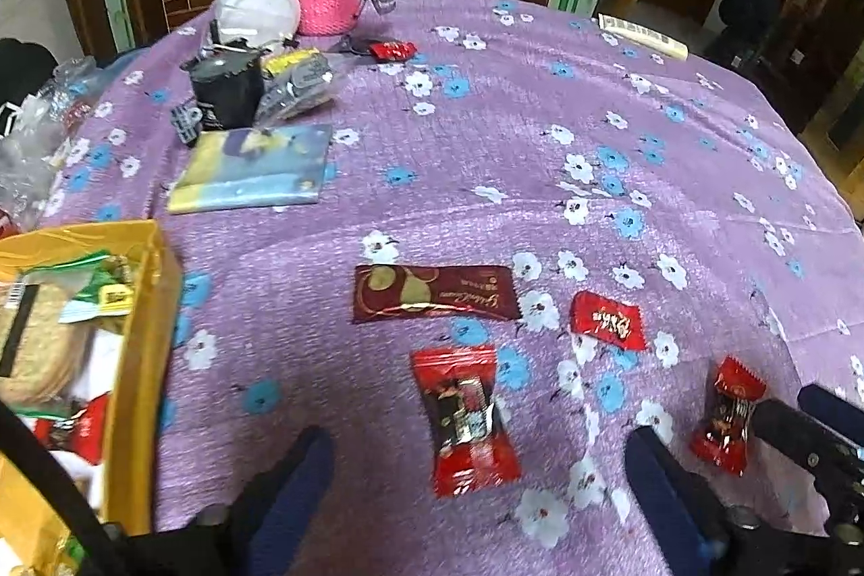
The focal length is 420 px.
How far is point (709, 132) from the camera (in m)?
0.380
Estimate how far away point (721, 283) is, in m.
0.260
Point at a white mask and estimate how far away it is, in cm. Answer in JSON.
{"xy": [259, 9], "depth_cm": 26.0}
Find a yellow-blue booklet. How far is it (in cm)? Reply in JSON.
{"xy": [256, 171], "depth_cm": 22.9}
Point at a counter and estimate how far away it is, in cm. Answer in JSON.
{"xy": [617, 80], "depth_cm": 37.6}
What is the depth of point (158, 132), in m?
0.243
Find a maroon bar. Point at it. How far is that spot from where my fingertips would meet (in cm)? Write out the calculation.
Where the fingertips would meet: pixel (476, 430), depth ≈ 13.1 cm
Maroon bar: pixel (435, 294), depth ≈ 20.2 cm
Ahead = object depth − fingertip depth = 20.2 − 13.1 = 7.1 cm
Right of the fingertips ≈ -2.1 cm
Down from the fingertips ≈ -4.9 cm
Distance = √(ahead² + right² + down²) = √(7.1² + (-2.1)² + (-4.9)²) = 8.9 cm
